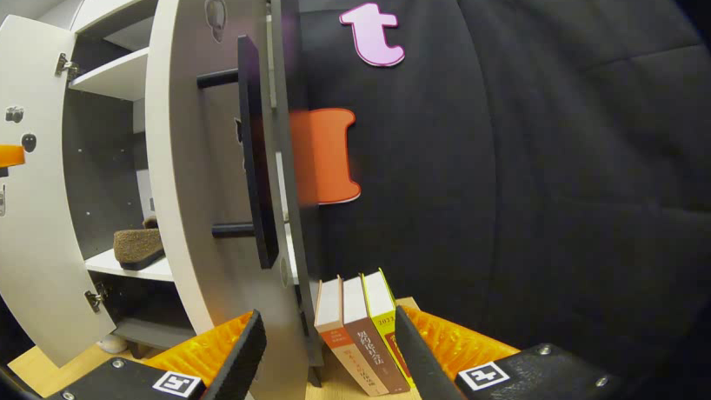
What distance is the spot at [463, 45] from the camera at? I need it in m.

0.778m.

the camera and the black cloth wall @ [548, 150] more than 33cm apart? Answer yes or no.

Yes.

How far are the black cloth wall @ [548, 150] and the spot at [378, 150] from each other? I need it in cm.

Best guess: 55.0cm.

